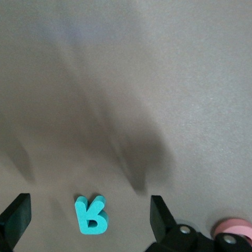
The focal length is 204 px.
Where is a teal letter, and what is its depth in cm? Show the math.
Position in the image: (90, 215)
Opposite edges: (76, 216), (105, 213)
Size in the image = √((105 - 76)² + (216 - 213)²) = 29 px
Physical size ≈ 2.5 cm
Distance = focal length × physical size / size in the image = 204 × 2.5 / 29 = 17.6 cm
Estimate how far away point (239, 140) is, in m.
0.144
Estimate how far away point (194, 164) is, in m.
0.154
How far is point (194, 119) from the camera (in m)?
0.144
